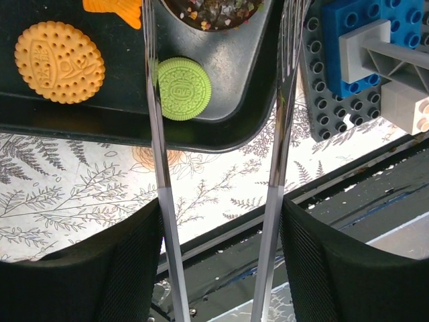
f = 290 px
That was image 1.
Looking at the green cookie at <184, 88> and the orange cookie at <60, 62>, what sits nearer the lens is the orange cookie.
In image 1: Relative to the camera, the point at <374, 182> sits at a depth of 0.32 m.
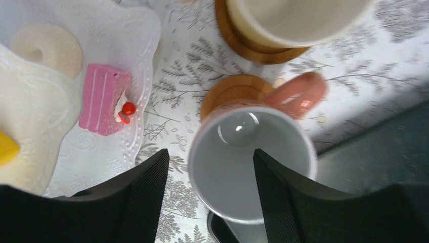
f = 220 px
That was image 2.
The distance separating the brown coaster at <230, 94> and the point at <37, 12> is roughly 0.20 m.
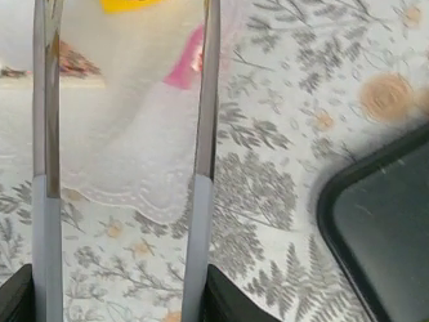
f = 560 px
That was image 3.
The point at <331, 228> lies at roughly 0.45 m from the camera.
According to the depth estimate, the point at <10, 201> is 0.47 m from the camera.
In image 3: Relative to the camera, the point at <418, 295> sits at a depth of 0.45 m.
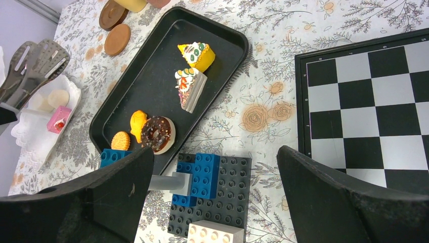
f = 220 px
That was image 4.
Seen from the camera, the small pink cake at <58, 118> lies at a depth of 0.55 m.
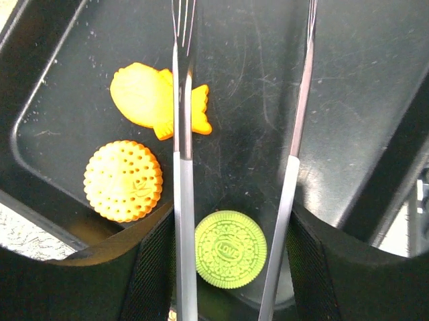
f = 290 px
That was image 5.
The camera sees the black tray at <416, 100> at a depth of 0.15 m.
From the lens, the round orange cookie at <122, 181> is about 0.17 m away.
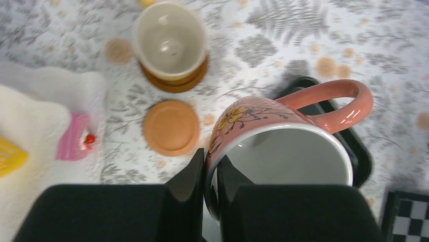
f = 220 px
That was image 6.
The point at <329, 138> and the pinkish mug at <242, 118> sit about 0.04 m from each other.
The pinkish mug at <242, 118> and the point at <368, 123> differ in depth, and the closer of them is the pinkish mug at <242, 118>.
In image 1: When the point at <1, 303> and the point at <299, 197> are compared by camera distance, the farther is the point at <299, 197>.
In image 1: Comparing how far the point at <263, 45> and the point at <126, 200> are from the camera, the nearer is the point at <263, 45>.
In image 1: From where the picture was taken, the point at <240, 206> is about 0.29 m away.
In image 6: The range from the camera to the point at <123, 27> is 0.33 m.
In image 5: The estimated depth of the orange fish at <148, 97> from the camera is 0.17 m.
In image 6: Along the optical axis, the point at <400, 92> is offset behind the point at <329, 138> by 0.33 m.
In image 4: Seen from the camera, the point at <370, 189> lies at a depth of 0.07 m.
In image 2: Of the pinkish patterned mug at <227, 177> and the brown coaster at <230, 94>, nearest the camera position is the pinkish patterned mug.
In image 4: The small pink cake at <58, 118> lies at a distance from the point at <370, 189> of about 0.66 m.
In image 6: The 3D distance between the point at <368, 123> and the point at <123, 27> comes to 0.48 m.
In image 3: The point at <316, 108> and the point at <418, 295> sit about 0.17 m from each other.
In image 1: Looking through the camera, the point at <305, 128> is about 0.26 m away.
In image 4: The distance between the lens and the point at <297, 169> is 0.11 m.
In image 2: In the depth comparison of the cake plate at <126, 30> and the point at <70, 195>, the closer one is the cake plate at <126, 30>.
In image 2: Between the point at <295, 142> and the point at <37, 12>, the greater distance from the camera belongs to the point at <37, 12>.
